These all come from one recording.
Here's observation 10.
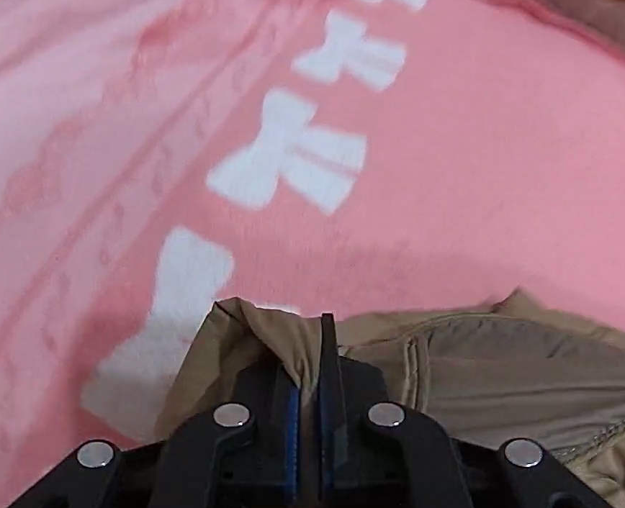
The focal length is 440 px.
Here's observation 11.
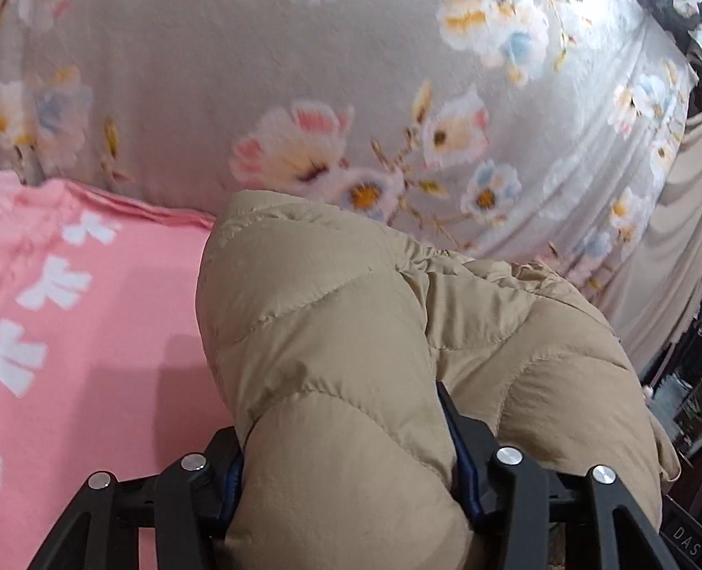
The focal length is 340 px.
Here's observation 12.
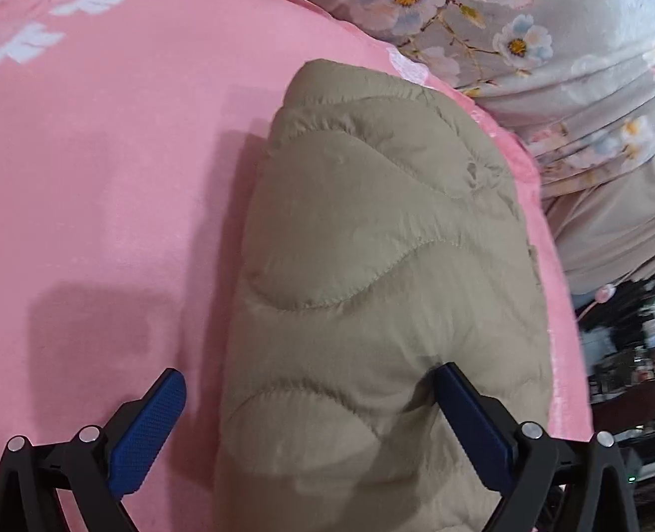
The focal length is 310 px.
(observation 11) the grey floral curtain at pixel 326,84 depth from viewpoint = 45.4 cm.
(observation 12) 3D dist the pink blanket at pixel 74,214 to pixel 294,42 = 39.1 cm.
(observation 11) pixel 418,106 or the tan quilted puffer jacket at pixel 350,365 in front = The tan quilted puffer jacket at pixel 350,365.
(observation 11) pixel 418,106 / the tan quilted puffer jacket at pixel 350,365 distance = 56.8 cm.
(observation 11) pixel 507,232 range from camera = 79.7 cm.
